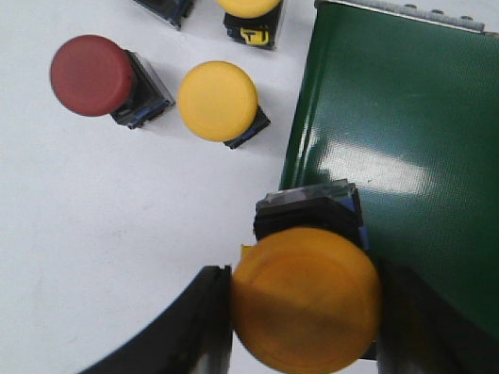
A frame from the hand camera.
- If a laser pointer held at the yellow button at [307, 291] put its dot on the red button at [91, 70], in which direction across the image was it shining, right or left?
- Left.
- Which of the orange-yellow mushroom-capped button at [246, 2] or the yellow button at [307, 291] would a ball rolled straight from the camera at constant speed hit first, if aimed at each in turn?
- The yellow button.
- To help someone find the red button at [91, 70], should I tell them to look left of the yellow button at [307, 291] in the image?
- Yes.
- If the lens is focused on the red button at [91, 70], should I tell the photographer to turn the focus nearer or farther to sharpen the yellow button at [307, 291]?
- Nearer.
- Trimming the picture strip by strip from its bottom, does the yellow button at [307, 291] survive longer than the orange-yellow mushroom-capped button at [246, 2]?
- No.
